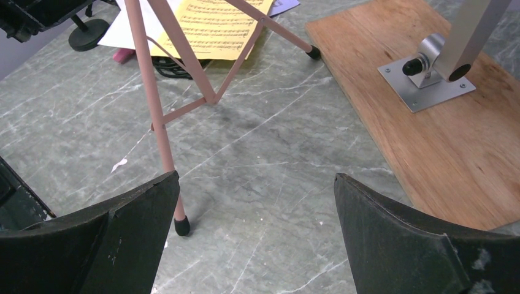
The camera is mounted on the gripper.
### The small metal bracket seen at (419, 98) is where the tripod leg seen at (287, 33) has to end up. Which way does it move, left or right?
Right

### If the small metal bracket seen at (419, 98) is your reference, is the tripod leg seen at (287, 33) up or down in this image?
Up

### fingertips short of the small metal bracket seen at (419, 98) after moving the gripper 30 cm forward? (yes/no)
No

